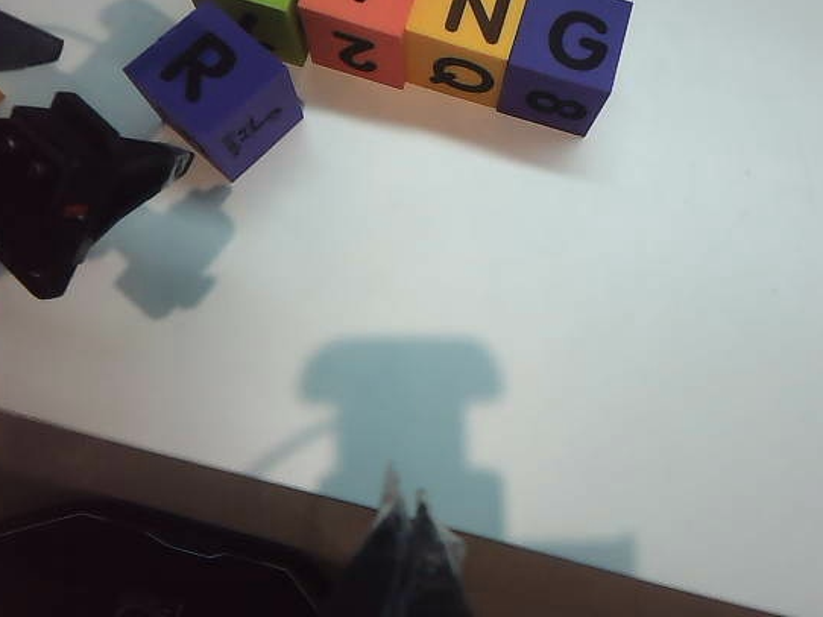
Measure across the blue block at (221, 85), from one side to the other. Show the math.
True size ≈ 5.3 cm
Edges: (176, 128), (262, 47)
Size in pixels = √((262 - 176)² + (128 - 47)²) = 118 px
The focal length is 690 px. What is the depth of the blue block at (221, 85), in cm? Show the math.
Distance from the camera = focal length × true size / size in pixels = 690 × 5.3 / 118 = 31.0 cm
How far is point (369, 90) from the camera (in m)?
0.371
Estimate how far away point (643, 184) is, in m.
0.373
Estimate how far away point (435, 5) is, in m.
0.330
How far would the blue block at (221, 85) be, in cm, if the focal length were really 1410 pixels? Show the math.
Distance from the camera = focal length × true size / size in pixels = 1410 × 5.3 / 118 = 63.3 cm
